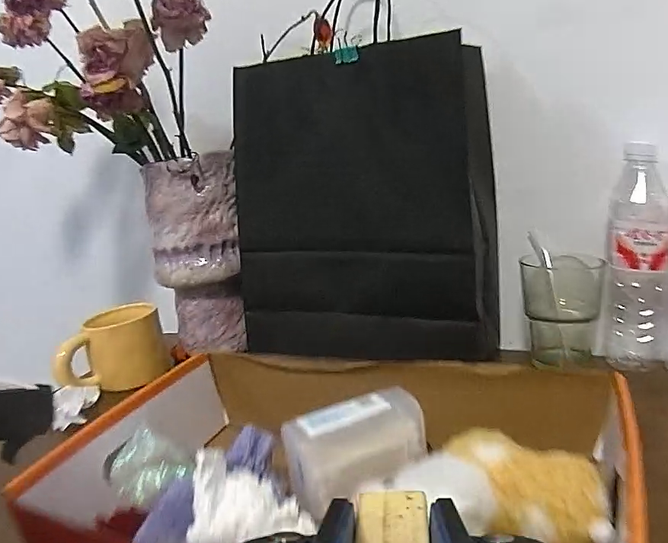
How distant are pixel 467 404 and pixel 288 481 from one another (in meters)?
0.137

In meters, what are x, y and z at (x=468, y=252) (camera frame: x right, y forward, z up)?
(0.116, 0.484, 0.018)

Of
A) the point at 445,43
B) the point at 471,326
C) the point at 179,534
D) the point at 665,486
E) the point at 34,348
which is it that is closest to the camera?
the point at 179,534

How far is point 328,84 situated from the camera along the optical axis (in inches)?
20.77

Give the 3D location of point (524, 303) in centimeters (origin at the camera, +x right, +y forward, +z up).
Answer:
(18.7, 53.6, -2.8)

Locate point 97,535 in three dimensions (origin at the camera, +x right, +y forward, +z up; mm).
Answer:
(-116, 231, -119)

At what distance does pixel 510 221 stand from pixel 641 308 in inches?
6.51

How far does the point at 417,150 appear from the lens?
1.608ft

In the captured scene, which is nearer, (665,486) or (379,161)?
(665,486)

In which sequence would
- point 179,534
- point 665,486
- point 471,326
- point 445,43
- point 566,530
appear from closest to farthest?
point 566,530 → point 179,534 → point 665,486 → point 445,43 → point 471,326

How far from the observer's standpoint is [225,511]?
27.4cm

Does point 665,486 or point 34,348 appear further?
point 34,348

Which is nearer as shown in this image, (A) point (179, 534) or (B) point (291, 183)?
(A) point (179, 534)

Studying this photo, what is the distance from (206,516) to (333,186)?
13.60 inches

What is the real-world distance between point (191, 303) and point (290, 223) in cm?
17.2

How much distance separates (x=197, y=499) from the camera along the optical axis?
0.919 feet

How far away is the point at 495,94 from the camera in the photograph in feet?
1.821

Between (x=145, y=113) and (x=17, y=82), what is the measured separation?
23.1 cm

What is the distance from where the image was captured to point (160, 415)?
0.404 m

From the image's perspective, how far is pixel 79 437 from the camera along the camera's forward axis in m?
0.331

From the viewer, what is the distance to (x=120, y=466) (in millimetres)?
326

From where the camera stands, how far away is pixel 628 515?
0.684 ft

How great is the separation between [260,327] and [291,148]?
0.626ft
